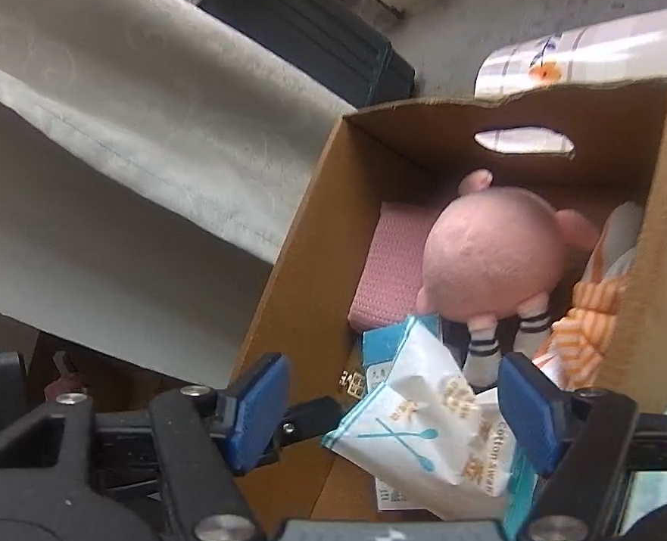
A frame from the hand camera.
measured distance the spot at (286, 193) to the spot at (599, 495) (m) = 0.807
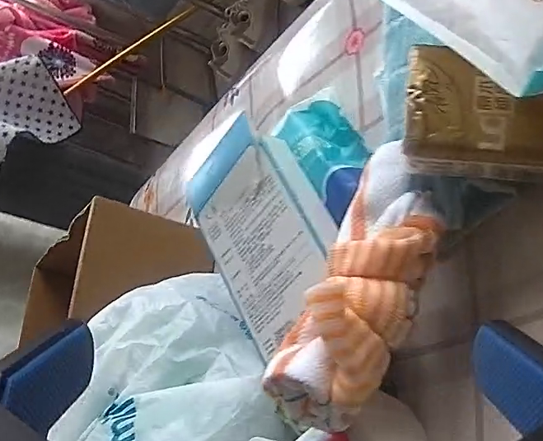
measured distance the spot at (292, 190) to the spot at (504, 351) (m) = 0.200
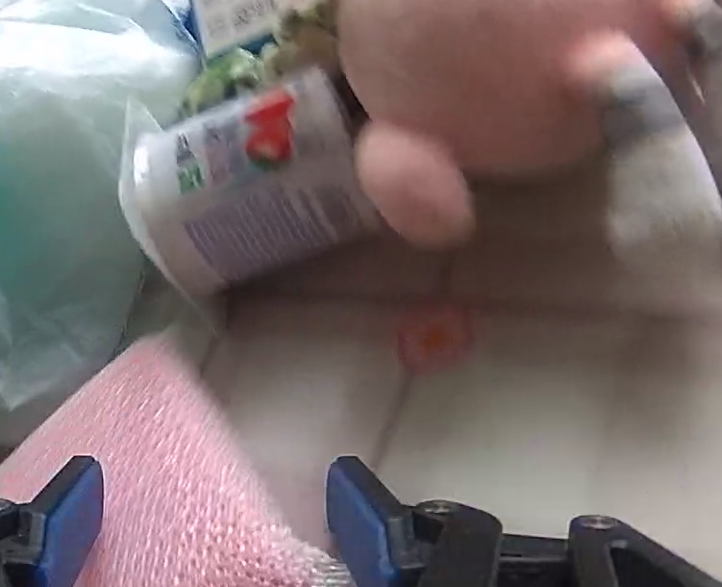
measured distance the spot at (491, 31) to the spot at (664, 422) (m) = 0.085
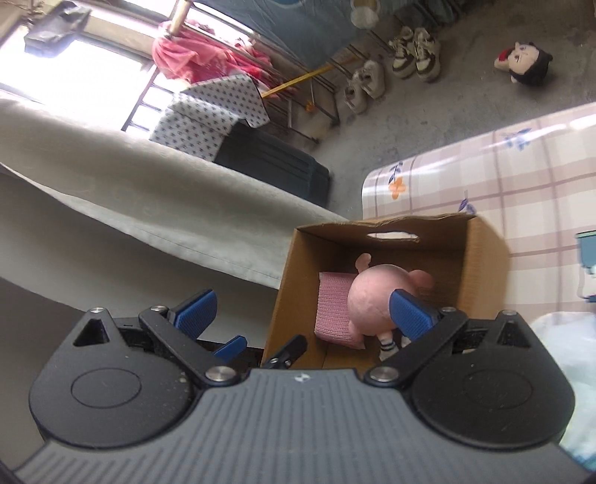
measured distance the spot at (313, 131) to the spot at (482, 187) (m) = 1.332
